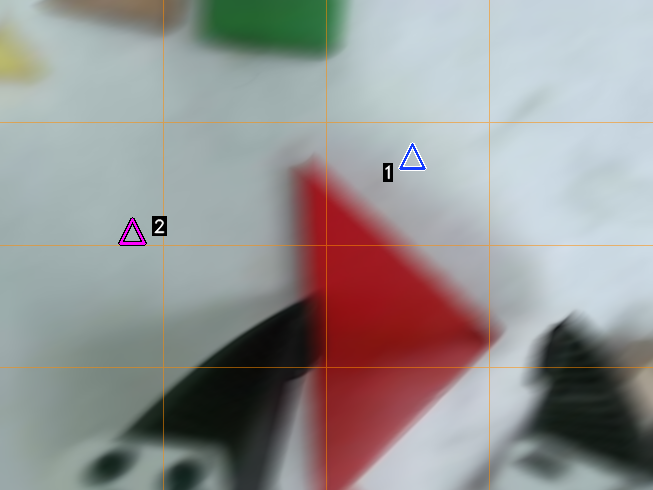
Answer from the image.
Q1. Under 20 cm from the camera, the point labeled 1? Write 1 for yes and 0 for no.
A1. 1

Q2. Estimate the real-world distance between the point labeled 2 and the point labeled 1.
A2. 8.3 cm

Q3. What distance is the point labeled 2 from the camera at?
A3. 13.3 cm

